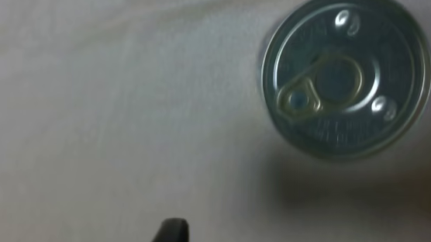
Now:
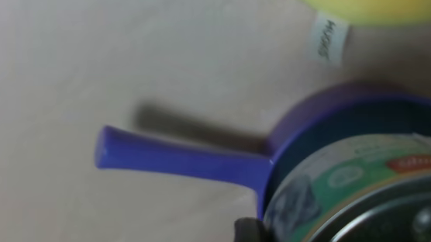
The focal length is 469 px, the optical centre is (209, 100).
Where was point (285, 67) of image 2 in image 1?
out of view
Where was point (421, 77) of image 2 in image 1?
out of view
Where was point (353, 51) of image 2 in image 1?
out of view
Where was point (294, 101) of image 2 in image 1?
out of view
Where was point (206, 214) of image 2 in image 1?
out of view
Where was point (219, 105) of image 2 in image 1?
out of view
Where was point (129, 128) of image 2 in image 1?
out of view
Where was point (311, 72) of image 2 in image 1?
out of view
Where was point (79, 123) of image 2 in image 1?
out of view
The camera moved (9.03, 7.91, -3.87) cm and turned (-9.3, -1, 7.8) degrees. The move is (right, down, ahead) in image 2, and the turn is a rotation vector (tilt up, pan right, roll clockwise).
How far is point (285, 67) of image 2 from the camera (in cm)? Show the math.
Same point in image 1: out of view, so can't triangulate
Depth ~ 30.3 cm
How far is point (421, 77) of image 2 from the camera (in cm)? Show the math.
Same point in image 1: out of view, so can't triangulate
Depth ~ 31.0 cm
